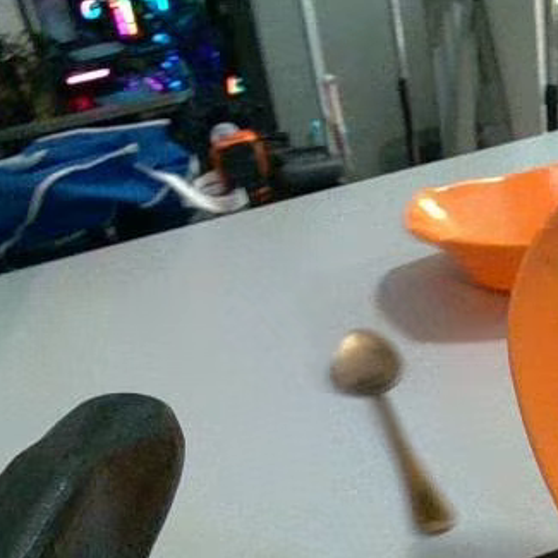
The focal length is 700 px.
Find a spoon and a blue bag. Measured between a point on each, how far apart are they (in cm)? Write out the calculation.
Spoon: at (366, 369), depth ≈ 41.0 cm
Blue bag: at (42, 198), depth ≈ 86.0 cm
Gap across the image ≈ 43.9 cm
Depth gap = 86.0 − 41.0 = 45.0 cm
Total distance = √(gap across the image² + depth gap²) = √(43.9² + 45.0²) = 62.9 cm
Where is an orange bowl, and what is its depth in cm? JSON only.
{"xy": [485, 220], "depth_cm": 55.3}
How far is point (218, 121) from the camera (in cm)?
116.7
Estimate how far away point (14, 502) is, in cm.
6.9
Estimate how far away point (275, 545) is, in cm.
29.5
